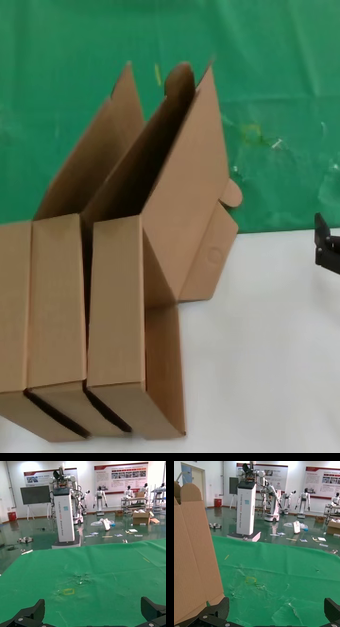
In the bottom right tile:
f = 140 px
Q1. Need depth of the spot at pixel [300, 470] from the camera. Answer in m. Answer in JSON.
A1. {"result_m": 5.702}

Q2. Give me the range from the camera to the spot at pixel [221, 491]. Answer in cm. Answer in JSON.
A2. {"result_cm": 647.5}

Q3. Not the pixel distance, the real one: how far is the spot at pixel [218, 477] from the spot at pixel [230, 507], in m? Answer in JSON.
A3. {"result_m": 1.396}

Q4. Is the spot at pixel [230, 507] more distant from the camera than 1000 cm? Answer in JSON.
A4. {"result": false}

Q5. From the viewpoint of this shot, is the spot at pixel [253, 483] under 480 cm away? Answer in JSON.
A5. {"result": true}

